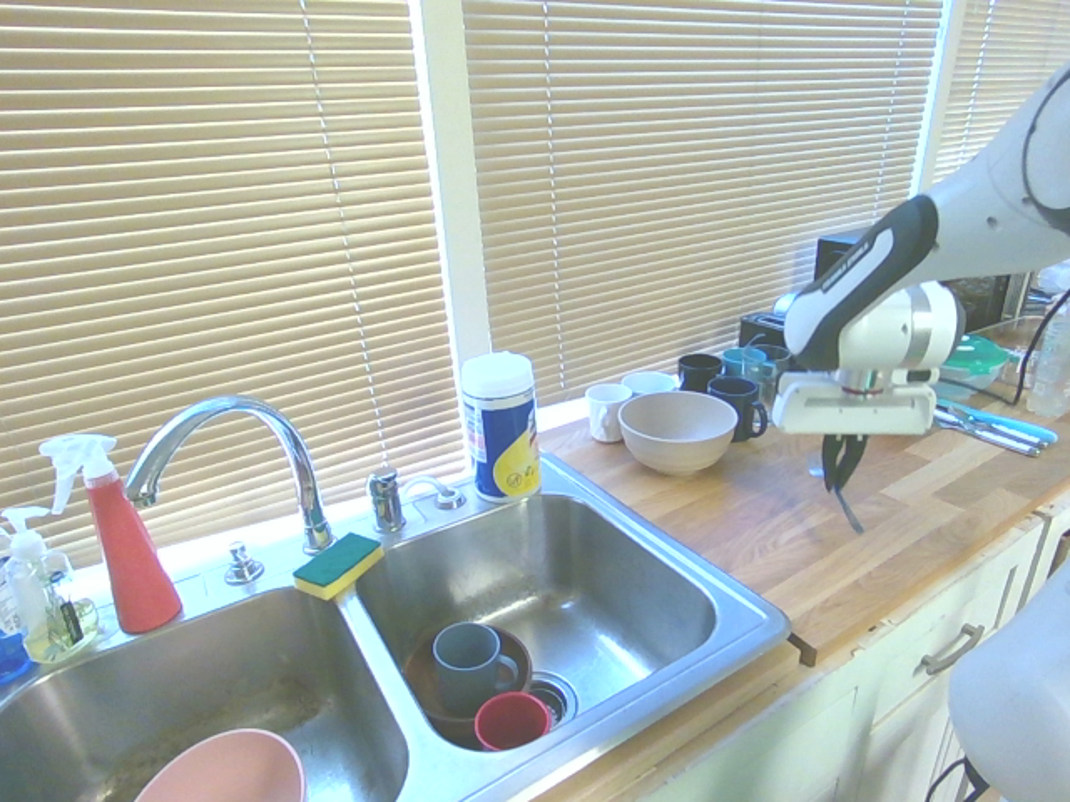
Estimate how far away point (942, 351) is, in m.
0.68
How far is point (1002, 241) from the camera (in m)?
0.49
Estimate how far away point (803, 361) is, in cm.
71.2
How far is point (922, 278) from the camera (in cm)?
55.9
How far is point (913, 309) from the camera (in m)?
0.68
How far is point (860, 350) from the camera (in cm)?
68.6
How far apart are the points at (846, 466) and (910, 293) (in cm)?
28.8
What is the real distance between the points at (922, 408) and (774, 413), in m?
0.18
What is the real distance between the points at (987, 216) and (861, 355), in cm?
21.6
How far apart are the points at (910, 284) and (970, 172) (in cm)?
10.0
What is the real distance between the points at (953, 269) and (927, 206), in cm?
5.7
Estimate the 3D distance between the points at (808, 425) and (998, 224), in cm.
40.2
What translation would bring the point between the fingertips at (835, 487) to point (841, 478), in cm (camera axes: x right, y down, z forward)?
0.0, -1.4, -1.9
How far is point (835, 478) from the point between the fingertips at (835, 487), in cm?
2.5
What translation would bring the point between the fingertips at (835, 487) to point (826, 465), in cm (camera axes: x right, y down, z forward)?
-1.7, -3.2, -1.1
